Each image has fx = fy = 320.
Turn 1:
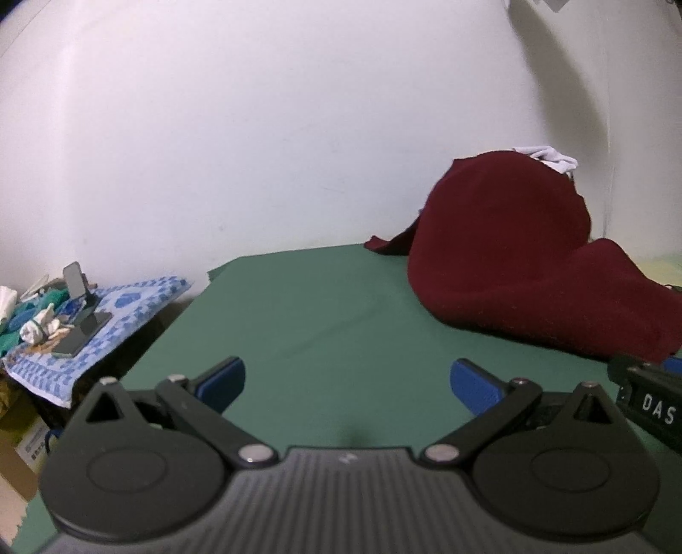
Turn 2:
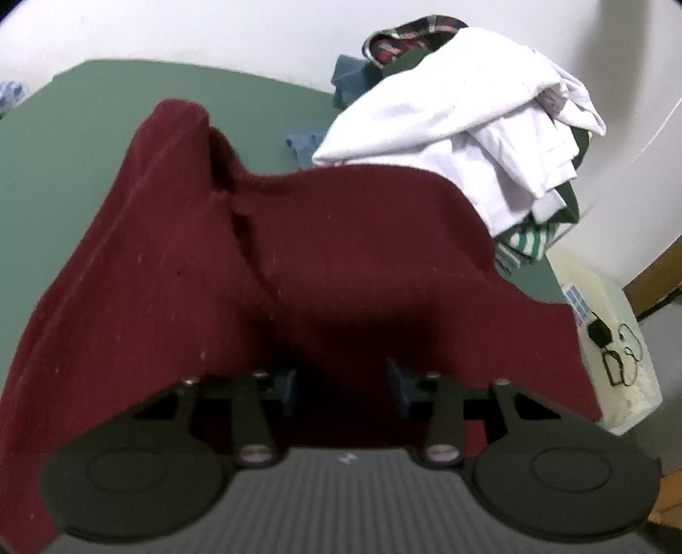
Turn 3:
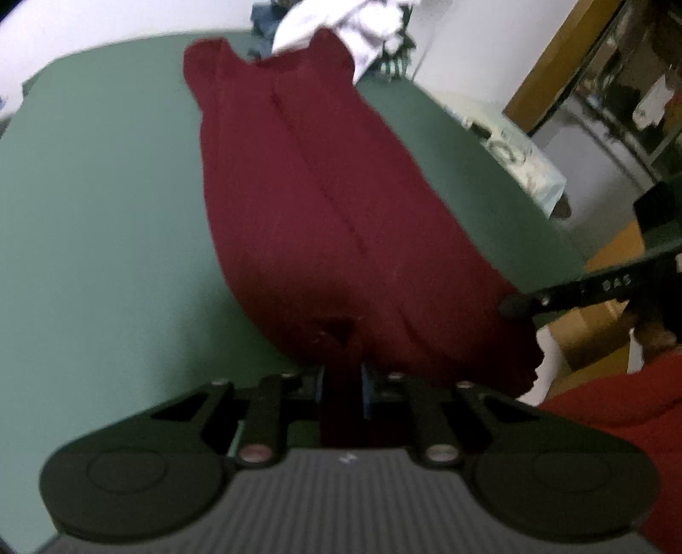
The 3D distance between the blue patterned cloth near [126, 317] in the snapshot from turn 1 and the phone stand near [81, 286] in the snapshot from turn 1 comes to 19.4cm.
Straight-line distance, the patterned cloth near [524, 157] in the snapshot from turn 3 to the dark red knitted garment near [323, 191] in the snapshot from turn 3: 99.8cm.
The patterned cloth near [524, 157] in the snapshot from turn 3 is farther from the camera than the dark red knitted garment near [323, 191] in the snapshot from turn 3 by 67.6cm.
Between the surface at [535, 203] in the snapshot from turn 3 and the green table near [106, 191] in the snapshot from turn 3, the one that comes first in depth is the green table near [106, 191] in the snapshot from turn 3.
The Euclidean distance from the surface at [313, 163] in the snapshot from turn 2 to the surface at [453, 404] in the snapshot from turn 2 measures 22.4cm.
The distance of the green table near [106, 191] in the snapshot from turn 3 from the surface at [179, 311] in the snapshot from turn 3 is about 14.4cm.
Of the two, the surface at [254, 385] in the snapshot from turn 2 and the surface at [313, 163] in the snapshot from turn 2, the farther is the surface at [313, 163] in the snapshot from turn 2.
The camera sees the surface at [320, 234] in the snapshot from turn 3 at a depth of 22.5cm.
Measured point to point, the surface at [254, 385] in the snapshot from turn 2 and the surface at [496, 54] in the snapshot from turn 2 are 30.7cm apart.
